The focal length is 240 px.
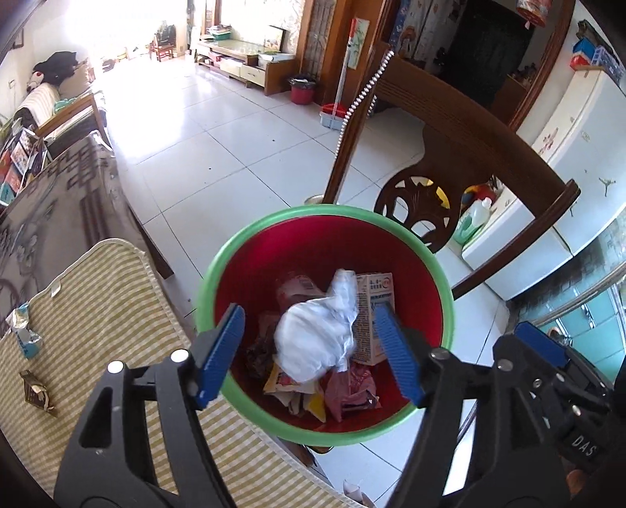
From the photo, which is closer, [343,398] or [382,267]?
[343,398]

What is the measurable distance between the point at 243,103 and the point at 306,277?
2178 mm

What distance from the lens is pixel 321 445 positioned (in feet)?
0.443

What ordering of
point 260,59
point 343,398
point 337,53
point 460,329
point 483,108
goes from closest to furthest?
1. point 343,398
2. point 483,108
3. point 460,329
4. point 337,53
5. point 260,59

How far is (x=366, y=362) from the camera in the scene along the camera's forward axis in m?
0.255

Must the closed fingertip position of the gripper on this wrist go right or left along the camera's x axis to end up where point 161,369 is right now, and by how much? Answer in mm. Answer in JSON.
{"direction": "left", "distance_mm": 48}

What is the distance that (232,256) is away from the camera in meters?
0.212

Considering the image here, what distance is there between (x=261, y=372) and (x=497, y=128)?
455 mm

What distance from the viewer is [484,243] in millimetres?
1153

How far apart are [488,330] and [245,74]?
3.042 m

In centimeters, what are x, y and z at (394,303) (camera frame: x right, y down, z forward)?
(11.0, 7.6, 30.0)

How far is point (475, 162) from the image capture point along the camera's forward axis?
30.7 cm

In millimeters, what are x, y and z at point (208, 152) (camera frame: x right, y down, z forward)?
(-702, -629, 1451)

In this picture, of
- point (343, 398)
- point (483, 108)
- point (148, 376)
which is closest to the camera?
point (148, 376)

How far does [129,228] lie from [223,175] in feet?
3.869

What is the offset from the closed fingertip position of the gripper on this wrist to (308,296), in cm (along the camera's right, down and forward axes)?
(-0.3, 2.5, 14.8)

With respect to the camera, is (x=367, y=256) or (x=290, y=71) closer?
(x=367, y=256)

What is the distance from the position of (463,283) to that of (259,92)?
2473 mm

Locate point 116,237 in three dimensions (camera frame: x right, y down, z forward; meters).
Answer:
(-0.266, -0.011, 0.250)

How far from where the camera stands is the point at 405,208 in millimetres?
488

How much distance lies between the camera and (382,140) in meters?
1.857

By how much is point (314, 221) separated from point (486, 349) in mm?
1389

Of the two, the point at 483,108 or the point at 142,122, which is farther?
the point at 142,122

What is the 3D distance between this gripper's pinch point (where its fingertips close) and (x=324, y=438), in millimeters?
109

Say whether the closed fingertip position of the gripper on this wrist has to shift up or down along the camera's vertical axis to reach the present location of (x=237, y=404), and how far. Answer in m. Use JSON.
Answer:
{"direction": "down", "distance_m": 0.079}

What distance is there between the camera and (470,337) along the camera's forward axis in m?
1.050

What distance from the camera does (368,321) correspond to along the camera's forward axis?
0.261m
